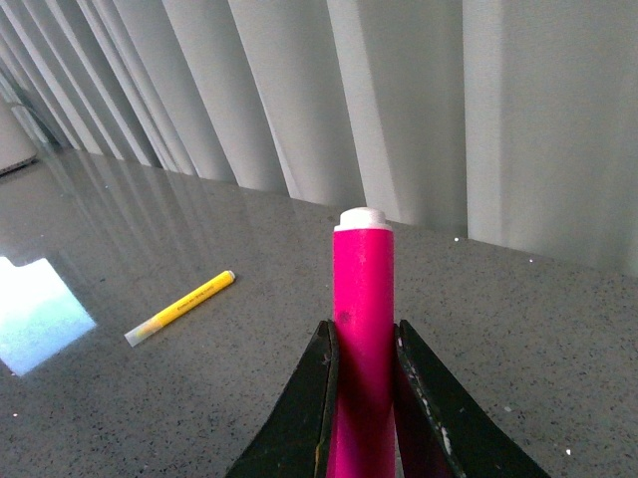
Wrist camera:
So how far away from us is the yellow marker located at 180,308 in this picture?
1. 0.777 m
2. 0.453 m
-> 2.
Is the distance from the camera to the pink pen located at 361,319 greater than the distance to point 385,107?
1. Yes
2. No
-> 2.
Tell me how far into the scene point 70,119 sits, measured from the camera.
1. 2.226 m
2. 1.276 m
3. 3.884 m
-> 2.
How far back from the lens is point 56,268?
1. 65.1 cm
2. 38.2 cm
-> 1.
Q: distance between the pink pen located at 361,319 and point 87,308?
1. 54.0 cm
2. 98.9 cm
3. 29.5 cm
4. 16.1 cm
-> 1.
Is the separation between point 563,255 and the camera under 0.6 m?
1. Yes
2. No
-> 1.
